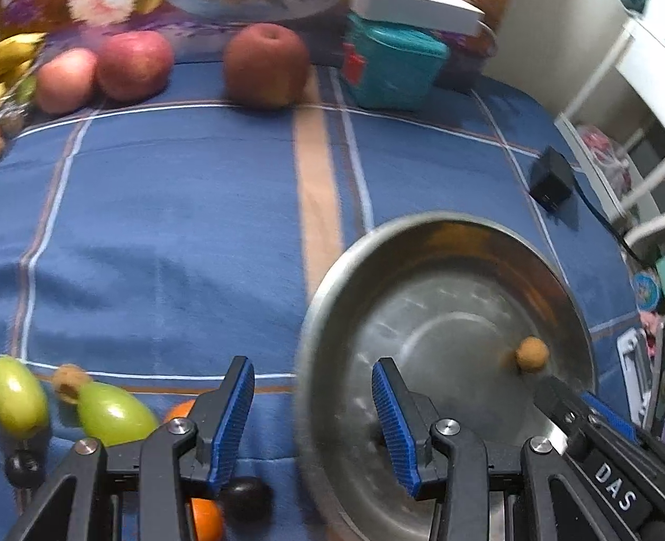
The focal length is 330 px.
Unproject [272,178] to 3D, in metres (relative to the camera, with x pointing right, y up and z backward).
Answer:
(-0.041, 0.063, -0.214)

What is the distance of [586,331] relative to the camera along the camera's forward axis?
195mm

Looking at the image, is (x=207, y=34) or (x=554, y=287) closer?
(x=554, y=287)

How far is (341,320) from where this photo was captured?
0.557 ft

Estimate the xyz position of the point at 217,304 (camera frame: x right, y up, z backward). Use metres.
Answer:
(-0.064, -0.019, -0.172)

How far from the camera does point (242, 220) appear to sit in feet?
0.643

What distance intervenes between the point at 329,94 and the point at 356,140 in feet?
0.228

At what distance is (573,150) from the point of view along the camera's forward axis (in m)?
0.420

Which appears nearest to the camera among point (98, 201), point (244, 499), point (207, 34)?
point (244, 499)

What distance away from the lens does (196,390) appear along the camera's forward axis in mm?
152

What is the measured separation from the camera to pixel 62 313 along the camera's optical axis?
14.8 centimetres

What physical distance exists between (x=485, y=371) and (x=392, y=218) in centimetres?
12.5

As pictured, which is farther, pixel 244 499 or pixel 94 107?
pixel 94 107

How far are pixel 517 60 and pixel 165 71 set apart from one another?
19.25 inches

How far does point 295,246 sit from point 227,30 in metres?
0.245

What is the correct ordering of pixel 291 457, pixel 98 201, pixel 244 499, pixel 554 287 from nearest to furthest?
1. pixel 244 499
2. pixel 291 457
3. pixel 98 201
4. pixel 554 287

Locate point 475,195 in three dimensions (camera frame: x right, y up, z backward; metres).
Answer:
(0.126, 0.065, -0.260)

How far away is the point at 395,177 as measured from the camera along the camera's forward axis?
0.793 ft

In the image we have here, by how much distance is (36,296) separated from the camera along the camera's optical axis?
5.71 inches

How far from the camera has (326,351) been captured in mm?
158

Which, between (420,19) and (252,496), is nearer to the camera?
(252,496)

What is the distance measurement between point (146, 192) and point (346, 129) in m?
0.166

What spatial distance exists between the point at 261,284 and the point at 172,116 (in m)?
0.170
